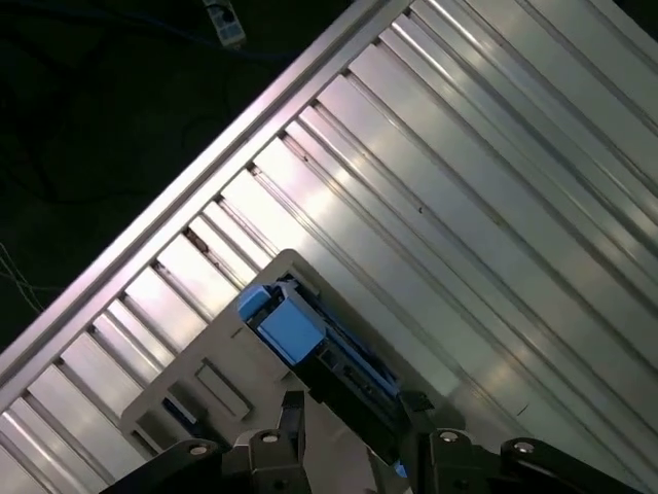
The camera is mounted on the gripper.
### Depth reading at the point at (427, 262) (centimetres)?
36

### Need depth of the point at (533, 167) from the camera. I need it in centimetres.
36

### how far away is the point at (338, 315) from the camera in this shot
I need it in centimetres.
35

### Give the depth of the point at (591, 396) relative to the camera. I need it in centimetres.
35

